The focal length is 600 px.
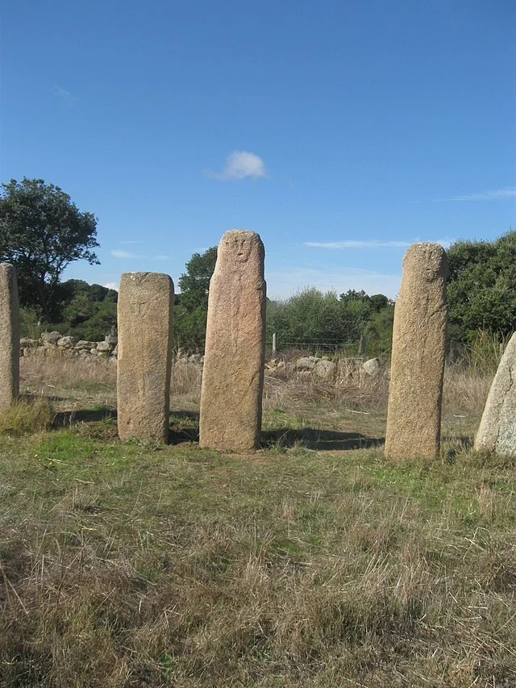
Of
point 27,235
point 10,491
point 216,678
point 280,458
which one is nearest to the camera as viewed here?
point 216,678

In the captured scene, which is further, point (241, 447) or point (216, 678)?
point (241, 447)

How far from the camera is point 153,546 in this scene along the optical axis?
3770 mm

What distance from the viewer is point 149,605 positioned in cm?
306

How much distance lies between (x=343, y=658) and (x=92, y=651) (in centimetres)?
114

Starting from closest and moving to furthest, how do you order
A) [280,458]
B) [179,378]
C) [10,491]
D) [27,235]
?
1. [10,491]
2. [280,458]
3. [179,378]
4. [27,235]

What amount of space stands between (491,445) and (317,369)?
268 inches

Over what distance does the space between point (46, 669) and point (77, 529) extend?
1.35 m

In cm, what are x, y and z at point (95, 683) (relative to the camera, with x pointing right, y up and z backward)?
(-68, -143, -252)

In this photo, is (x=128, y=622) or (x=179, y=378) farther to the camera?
(x=179, y=378)

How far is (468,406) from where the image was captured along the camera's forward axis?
11.1m

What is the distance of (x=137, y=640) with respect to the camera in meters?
2.80

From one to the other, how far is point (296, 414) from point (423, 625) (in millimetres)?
6698

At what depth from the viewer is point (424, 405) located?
247 inches

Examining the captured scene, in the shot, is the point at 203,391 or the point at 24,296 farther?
the point at 24,296

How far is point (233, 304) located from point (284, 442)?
1851 millimetres

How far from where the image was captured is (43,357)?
14.5 metres

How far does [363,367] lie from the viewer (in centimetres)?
1305

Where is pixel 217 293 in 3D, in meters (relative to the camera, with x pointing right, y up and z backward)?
(-0.45, 0.57, -6.68)

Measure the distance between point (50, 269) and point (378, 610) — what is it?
22857mm

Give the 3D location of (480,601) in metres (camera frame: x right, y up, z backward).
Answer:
(1.20, -1.39, -3.24)

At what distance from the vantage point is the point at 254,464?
6215 mm

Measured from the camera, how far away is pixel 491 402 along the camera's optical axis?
6527mm
